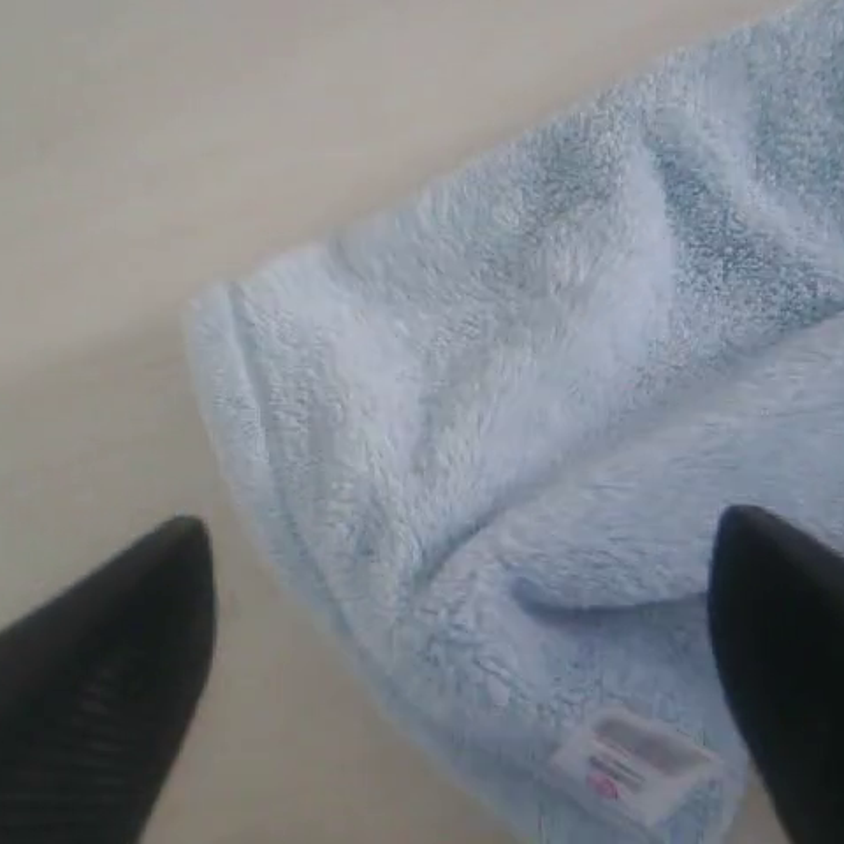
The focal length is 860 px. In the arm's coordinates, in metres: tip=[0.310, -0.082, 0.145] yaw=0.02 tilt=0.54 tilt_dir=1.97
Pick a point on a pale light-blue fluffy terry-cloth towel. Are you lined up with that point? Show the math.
Pale light-blue fluffy terry-cloth towel: at (737, 282)
Spot straight below the gripper: (561, 560)
Error right in the picture ≈ 0.052 m
Error up in the picture ≈ 0.084 m
Picture right, in the arm's axes = (cos(yaw), sin(yaw)) = (cos(0.02), sin(0.02)) = (1.000, 0.020)
Picture up, in the arm's axes = (-sin(yaw), cos(yaw)) = (-0.020, 1.000)
Move = error right × picture right + error up × picture up = 0.052 × (1.000, 0.020) + 0.084 × (-0.020, 1.000) = (0.050, 0.085) m
New position = tip + move = (0.310, -0.082) + (0.050, 0.085) = (0.360, 0.003) m
Distance to move = √(0.050² + 0.085²) = 0.099 m
Lined up (within 0.02 m)? 0.099 ≥ 0.02, so no
